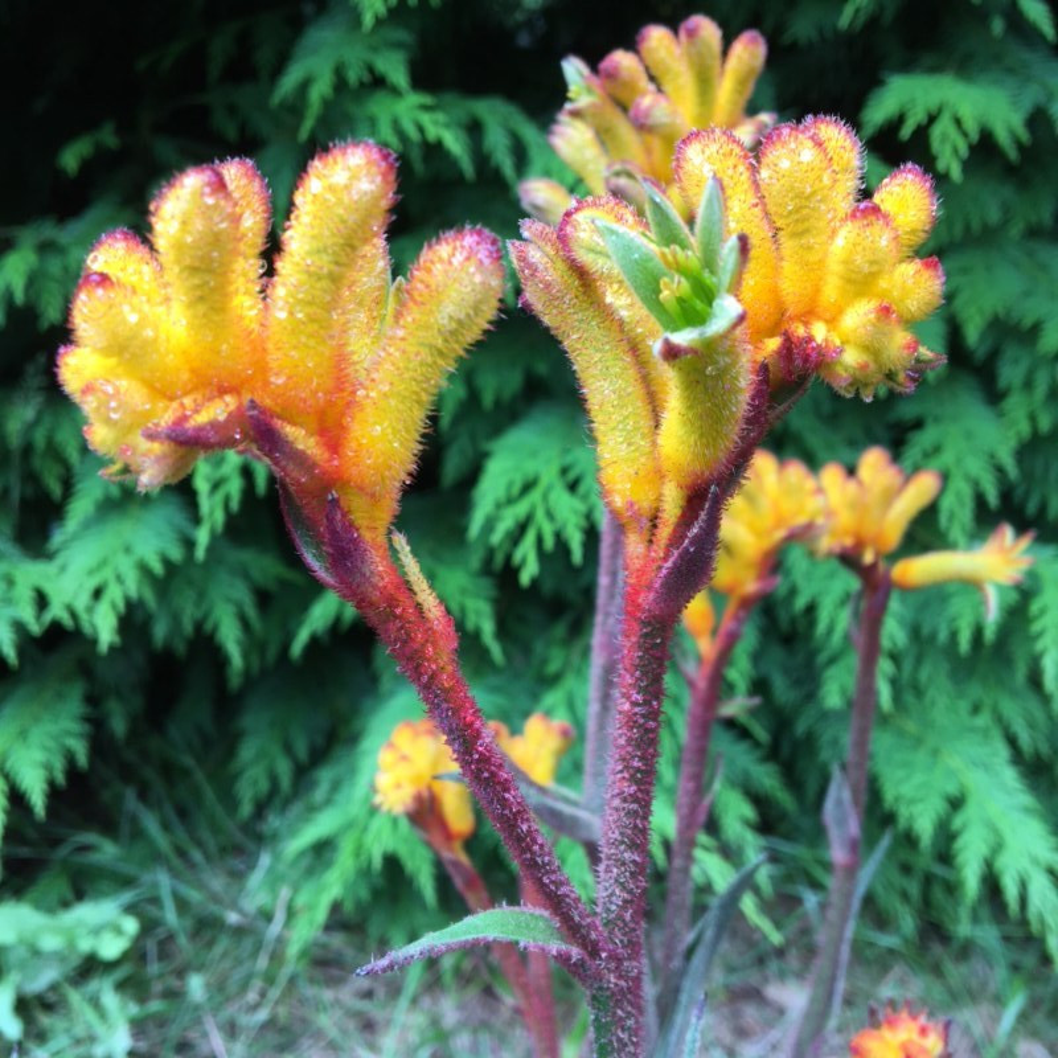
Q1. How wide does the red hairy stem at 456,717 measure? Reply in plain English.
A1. About 0.6 cm, judging by the image.

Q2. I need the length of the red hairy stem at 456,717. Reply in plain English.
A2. I'd put the red hairy stem at 456,717 at 7.4 cm.

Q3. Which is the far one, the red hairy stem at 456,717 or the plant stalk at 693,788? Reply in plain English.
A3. The farther one is the plant stalk.

